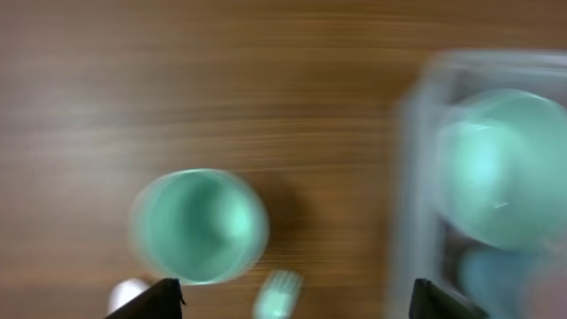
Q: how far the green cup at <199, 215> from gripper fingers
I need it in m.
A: It measures 0.189 m.
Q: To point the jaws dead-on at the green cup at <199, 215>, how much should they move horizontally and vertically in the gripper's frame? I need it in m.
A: The gripper should go 0.076 m to the left and 0.076 m down.
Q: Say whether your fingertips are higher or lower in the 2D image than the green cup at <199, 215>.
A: In the 2D image, the fingertips appear lower than the green cup at <199, 215>.
